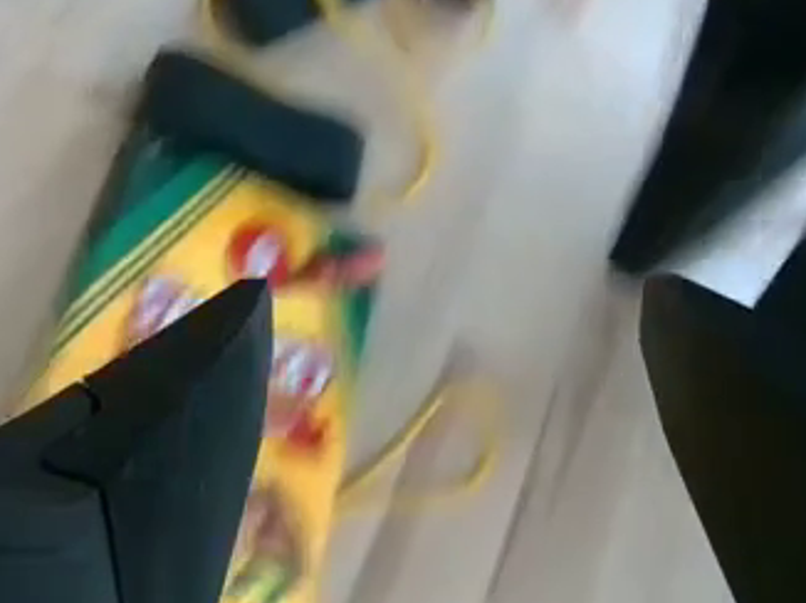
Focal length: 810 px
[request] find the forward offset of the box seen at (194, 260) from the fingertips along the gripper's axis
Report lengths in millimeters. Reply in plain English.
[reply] Looking down the gripper's axis, the fingertips are behind the box seen at (194, 260) by 64 millimeters.
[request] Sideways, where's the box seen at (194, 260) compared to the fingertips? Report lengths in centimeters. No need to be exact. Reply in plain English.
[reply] Measured left/right from the fingertips, the box seen at (194, 260) sits 6 centimeters to the left.
